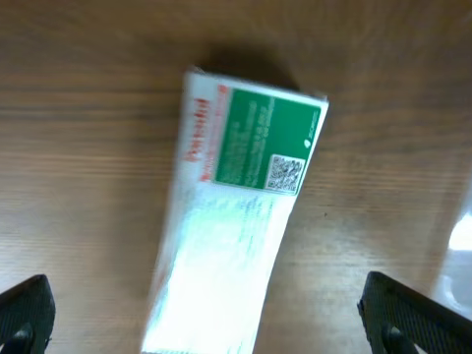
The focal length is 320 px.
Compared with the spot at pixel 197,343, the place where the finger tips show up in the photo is higher.
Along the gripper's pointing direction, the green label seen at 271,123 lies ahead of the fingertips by 4.1 cm.
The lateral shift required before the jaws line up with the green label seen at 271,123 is 2.3 cm right.
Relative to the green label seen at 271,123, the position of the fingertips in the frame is lower.
